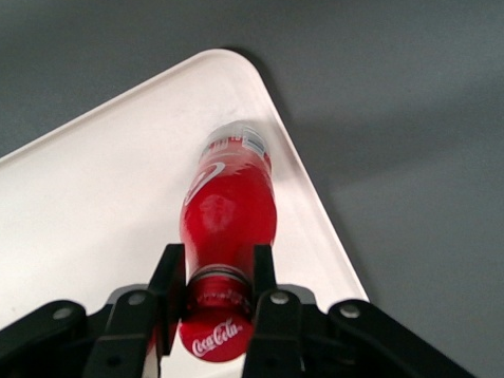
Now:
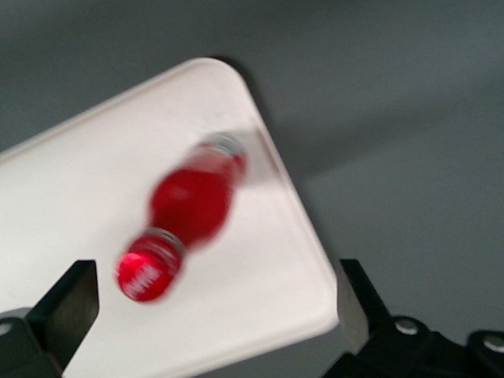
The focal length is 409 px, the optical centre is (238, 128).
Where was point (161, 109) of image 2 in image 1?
[169, 106]
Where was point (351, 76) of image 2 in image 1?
[377, 66]
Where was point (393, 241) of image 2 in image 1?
[425, 245]
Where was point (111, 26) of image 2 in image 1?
[113, 18]
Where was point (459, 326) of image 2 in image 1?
[499, 338]
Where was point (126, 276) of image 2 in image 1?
moved
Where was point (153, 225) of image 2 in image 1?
moved
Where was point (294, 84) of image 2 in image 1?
[314, 76]
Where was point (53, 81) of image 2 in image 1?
[52, 79]
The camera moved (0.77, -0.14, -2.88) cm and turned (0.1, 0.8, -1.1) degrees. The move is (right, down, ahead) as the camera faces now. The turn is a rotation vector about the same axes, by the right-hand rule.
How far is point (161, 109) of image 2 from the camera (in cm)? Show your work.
Match in image 1: (169, 106)
Lens distortion: small
With the camera's turn undone = (169, 106) rotated by (-0.1, -0.8, 1.1) degrees = (164, 105)
Parallax in y = 105 - 109 = -4 px, too small to triangulate
Estimated depth ~ 34.6 cm
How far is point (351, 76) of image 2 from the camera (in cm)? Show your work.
Match in image 1: (377, 66)
Lens distortion: small
With the camera's turn undone = (377, 66) rotated by (-0.1, -0.8, 1.1) degrees = (372, 70)
Parallax in x = 372 - 351 = 21 px
Pixels from centre = 372 - 238 = 134 px
Depth = (focal length * move right - pixels from centre * move ahead) / parallax = (409 * 0.77 - 134 * (-2.88)) / 21 = (314.93 - (-385.92)) / 21 = 700.85 / 21 = 33.4 cm
